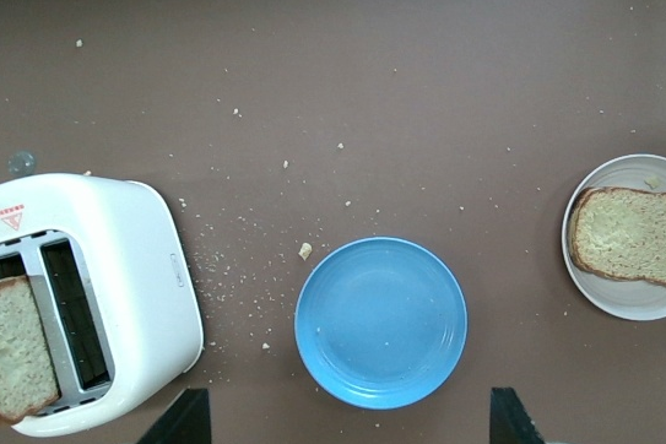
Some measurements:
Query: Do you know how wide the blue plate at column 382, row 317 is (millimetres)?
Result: 197 mm
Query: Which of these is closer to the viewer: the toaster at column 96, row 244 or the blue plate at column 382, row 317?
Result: It's the toaster.
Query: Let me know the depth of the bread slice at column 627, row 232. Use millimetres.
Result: Around 559 mm.
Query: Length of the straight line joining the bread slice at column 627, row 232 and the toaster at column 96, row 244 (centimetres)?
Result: Around 55.5 cm.
